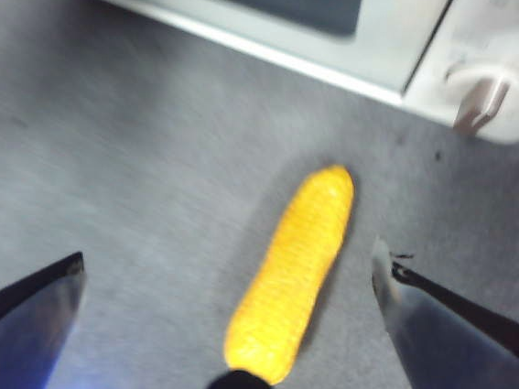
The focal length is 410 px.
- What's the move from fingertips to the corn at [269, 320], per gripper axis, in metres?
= right: 0.020, down: 0.077, forward: 0.066
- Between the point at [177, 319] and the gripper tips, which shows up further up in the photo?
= the gripper tips
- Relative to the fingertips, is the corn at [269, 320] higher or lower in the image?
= lower
